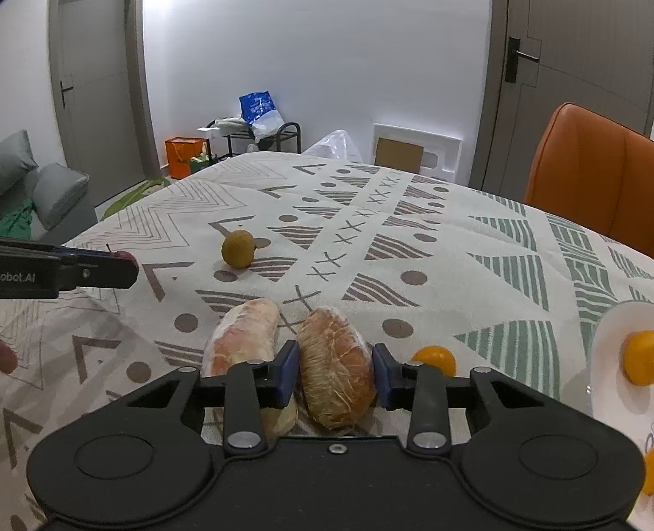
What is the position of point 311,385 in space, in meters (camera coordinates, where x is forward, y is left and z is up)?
(0.121, 0.007, -0.048)

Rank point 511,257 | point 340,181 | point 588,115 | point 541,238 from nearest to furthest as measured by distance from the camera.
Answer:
point 511,257 → point 541,238 → point 340,181 → point 588,115

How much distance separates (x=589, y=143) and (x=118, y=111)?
2.841 m

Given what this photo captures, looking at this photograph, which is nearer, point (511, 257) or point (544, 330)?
point (544, 330)

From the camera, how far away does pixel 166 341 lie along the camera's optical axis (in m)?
0.176

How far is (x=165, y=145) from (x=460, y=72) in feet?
7.613

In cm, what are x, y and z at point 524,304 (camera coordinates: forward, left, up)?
(19.3, -14.1, -2.7)

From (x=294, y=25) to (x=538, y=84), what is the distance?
1.304 m

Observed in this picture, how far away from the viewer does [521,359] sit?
0.156 metres

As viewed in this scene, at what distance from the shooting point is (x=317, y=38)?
139.7cm

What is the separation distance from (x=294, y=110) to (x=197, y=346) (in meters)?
1.816

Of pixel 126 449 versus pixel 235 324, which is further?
pixel 235 324

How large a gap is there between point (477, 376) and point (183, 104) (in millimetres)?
2667

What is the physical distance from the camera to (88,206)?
118.2 cm

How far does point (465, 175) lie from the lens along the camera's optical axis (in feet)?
4.707

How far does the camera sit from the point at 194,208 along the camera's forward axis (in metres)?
0.319

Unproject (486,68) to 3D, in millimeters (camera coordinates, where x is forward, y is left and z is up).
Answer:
(1106, -718, 908)

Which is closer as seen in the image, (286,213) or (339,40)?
(286,213)

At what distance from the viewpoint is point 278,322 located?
18.6 cm

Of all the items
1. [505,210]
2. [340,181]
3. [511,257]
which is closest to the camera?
[511,257]

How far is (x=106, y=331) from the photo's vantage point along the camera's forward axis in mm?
178

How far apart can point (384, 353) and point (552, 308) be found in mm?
161

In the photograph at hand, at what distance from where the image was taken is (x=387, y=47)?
1.275 meters
